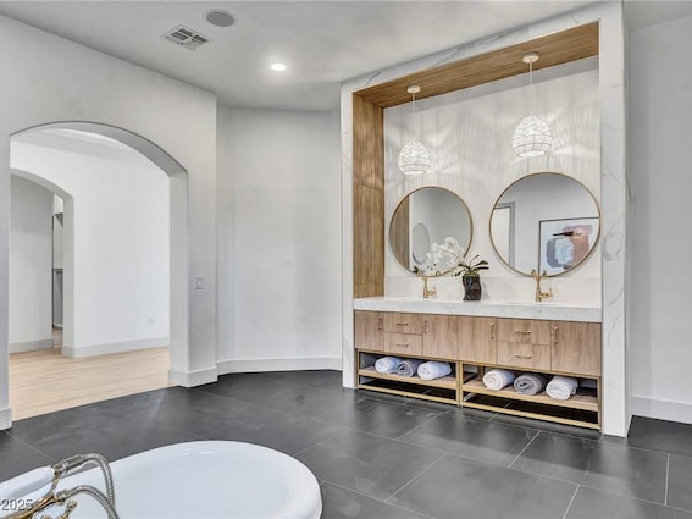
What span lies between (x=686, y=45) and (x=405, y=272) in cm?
283

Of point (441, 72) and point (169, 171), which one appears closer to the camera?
point (441, 72)

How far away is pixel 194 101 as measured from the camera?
4.68m

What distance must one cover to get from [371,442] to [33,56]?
146 inches

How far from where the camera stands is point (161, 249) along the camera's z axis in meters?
7.28

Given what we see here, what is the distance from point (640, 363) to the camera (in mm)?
3493

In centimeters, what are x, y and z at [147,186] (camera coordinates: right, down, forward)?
(-302, -111, 710)

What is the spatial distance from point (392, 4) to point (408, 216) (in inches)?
77.0

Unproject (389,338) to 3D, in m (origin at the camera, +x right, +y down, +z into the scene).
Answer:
(0.39, 0.70, 4.11)

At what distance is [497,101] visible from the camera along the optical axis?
4060mm

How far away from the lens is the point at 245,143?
209 inches

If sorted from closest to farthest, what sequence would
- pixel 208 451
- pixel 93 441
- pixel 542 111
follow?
pixel 208 451 < pixel 93 441 < pixel 542 111

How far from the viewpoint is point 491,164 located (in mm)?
4084

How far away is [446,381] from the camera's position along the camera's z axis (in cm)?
382

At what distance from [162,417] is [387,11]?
11.1 ft

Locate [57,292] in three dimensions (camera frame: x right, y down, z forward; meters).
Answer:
(-5.81, 0.67, 9.47)

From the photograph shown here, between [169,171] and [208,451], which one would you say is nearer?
[208,451]

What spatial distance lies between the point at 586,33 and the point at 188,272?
3922 mm

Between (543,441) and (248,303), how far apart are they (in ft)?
11.1

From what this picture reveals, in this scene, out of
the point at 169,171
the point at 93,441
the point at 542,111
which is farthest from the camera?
the point at 169,171

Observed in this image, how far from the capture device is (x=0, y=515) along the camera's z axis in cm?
122

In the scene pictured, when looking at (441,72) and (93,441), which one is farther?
(441,72)

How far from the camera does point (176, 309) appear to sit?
15.3 ft
